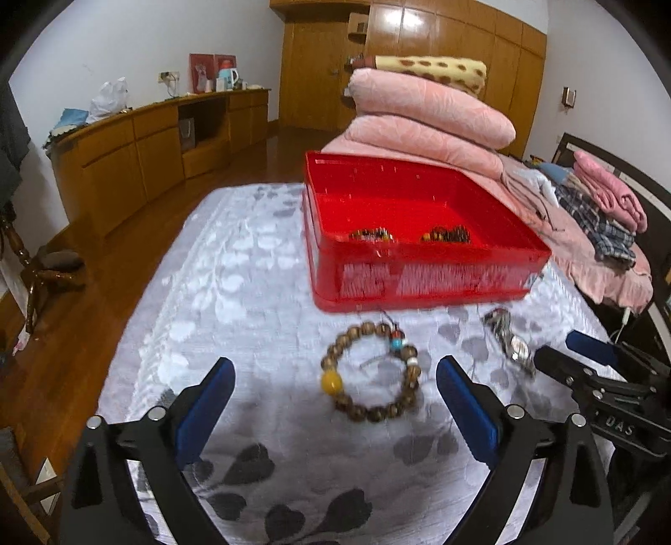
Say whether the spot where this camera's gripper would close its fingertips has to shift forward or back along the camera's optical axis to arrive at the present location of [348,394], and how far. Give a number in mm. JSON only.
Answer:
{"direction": "forward", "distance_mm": 23}

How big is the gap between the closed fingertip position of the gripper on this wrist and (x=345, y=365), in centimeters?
4.4

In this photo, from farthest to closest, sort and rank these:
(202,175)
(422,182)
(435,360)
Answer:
(202,175)
(422,182)
(435,360)

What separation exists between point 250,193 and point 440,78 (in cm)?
86.5

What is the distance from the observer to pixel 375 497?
0.105 m

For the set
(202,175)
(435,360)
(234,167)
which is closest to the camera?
(435,360)

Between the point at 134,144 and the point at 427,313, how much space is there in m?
1.606

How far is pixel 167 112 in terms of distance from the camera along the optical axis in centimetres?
105.4

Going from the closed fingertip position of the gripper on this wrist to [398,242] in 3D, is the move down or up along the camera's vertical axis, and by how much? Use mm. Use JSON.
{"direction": "up", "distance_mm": 63}

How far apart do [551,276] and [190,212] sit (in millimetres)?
1522

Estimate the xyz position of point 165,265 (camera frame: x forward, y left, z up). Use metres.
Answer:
(0.222, 0.174, 0.021)

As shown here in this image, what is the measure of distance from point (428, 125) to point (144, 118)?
1.467m

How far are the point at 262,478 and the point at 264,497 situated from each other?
0.012 metres

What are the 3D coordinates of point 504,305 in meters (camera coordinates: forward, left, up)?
(0.231, -0.179, -0.021)

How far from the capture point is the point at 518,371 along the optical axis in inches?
6.78

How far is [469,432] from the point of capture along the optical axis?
71mm

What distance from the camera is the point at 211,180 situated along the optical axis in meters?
1.555

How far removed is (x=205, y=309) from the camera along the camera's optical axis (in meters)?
0.189

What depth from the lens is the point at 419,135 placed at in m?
0.775

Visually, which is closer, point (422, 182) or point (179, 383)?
point (179, 383)

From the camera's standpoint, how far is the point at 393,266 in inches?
6.94

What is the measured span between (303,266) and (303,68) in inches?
155.91

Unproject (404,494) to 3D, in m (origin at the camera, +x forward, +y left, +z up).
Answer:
(0.106, -0.039, -0.118)

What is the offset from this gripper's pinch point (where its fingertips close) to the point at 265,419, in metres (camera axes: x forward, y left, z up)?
(0.004, 0.042, -0.045)

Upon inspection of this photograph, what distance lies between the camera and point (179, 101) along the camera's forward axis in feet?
3.607

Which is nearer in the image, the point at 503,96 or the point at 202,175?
the point at 202,175

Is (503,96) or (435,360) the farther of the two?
(503,96)
